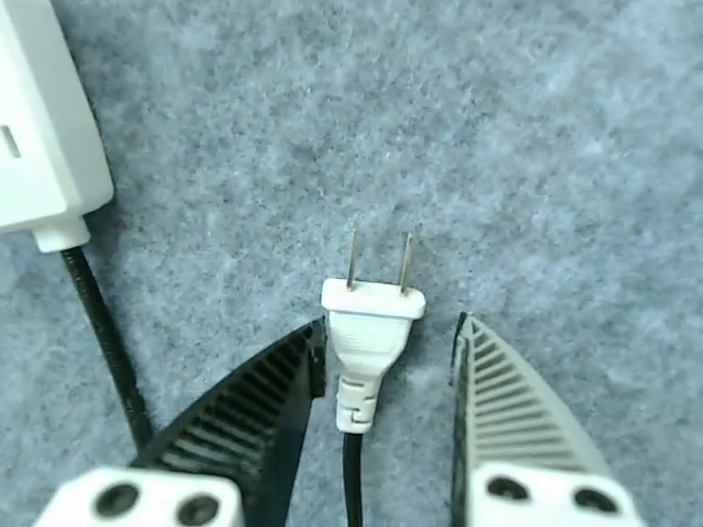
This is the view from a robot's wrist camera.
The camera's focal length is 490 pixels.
the white plug at x=366, y=321 z distance from camera - 11.5 cm.
measured depth of the tabletop at x=550, y=132 - 11.2 cm.
depth of the point at x=464, y=146 - 11.4 cm.
the point at x=336, y=184 depth value - 11.9 cm.
viewer distance to the point at x=602, y=23 - 10.6 cm.
direct distance the tabletop at x=550, y=132–the white plug at x=366, y=321 - 6.0 cm.
